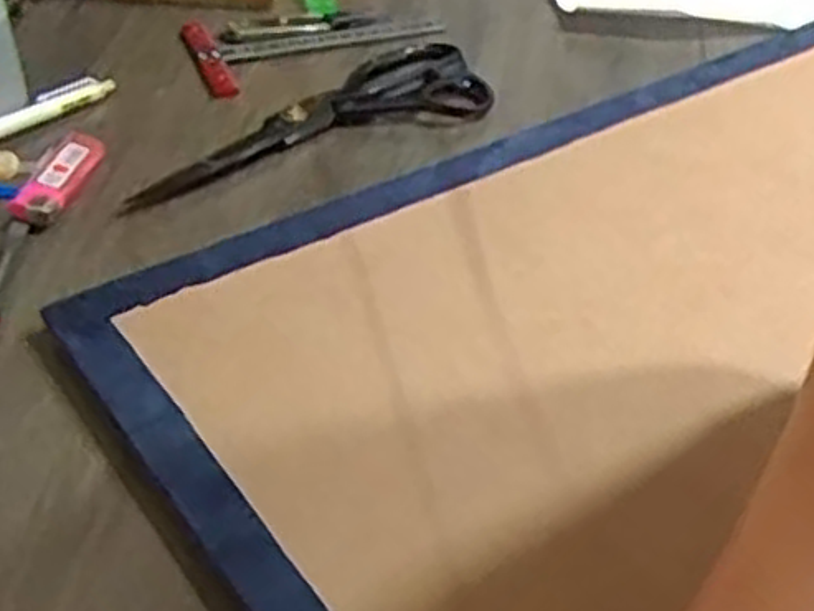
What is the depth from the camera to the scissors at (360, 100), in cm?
64.1
